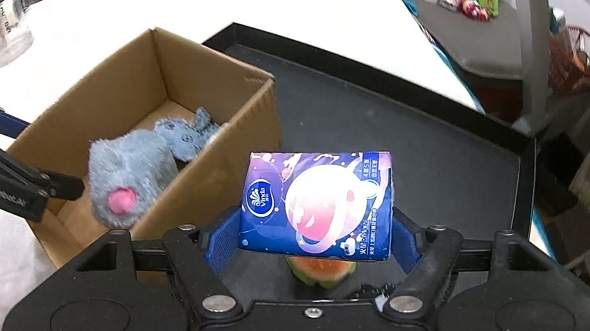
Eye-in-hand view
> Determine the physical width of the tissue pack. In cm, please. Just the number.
4.3
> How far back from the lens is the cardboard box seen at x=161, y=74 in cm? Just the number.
31.0
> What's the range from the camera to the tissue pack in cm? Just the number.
12.5
